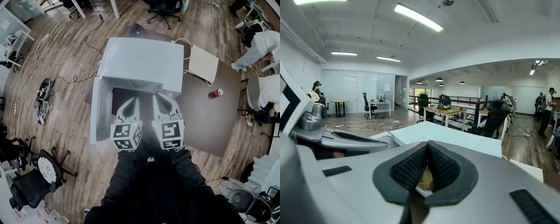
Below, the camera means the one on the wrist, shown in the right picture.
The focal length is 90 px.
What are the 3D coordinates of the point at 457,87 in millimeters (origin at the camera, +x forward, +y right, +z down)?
(4871, 2307, -1494)

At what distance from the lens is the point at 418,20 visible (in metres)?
1.237

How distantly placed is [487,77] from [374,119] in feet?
19.451

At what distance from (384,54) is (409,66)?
1.774 meters

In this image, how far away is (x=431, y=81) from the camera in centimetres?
517.8

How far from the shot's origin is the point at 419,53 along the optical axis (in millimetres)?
4164

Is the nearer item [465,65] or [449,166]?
[449,166]

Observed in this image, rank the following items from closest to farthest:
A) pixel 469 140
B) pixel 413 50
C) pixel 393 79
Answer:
pixel 469 140 → pixel 413 50 → pixel 393 79

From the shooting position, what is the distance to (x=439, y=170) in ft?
0.289

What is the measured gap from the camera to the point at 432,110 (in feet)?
7.825

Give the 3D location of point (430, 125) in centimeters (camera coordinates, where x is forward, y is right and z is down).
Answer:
(52.1, 6.1, 8.0)

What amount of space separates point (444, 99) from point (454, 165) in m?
2.246

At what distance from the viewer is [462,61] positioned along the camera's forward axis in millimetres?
2362

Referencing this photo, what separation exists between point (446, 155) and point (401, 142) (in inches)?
11.88

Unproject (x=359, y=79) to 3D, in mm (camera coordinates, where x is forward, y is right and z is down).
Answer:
(3994, -3327, -1605)

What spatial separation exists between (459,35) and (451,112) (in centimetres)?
274.6

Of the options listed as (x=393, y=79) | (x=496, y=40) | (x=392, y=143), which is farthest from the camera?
(x=393, y=79)

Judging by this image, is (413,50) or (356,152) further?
(413,50)

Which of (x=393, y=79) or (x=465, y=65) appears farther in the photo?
(x=393, y=79)

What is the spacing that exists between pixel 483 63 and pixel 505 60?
59.3cm

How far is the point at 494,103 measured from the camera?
1.128 meters

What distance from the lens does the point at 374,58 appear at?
13.549 feet

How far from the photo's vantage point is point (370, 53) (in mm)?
3932
